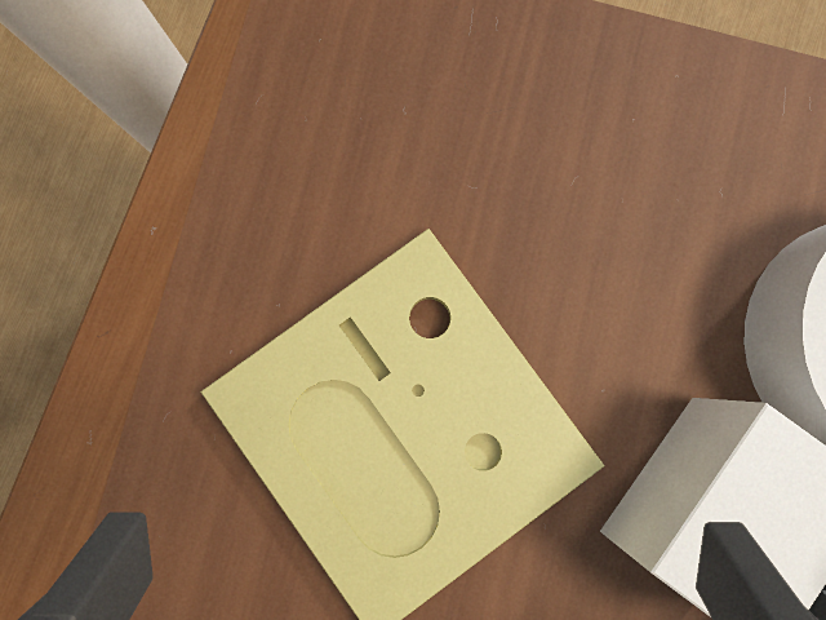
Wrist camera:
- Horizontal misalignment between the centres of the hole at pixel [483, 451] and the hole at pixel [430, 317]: 6.3cm
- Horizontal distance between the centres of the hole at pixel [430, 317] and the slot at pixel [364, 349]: 3.2cm
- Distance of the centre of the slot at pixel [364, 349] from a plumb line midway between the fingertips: 4.3cm
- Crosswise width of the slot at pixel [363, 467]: 3.9cm
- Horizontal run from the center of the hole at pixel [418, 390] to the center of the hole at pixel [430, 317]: 3.2cm
